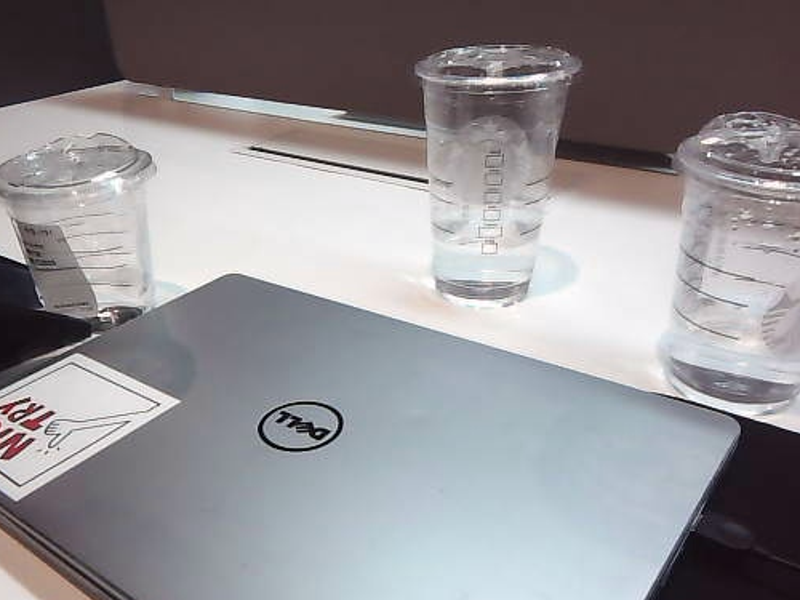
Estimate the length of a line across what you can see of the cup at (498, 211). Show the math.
Physical span ≈ 15.7 cm
Opposite edges: (498, 45), (498, 304)
Span in pixels = 304 - 45 = 259 px
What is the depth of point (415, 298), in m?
0.499
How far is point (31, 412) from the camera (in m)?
0.362
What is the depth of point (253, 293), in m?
0.464
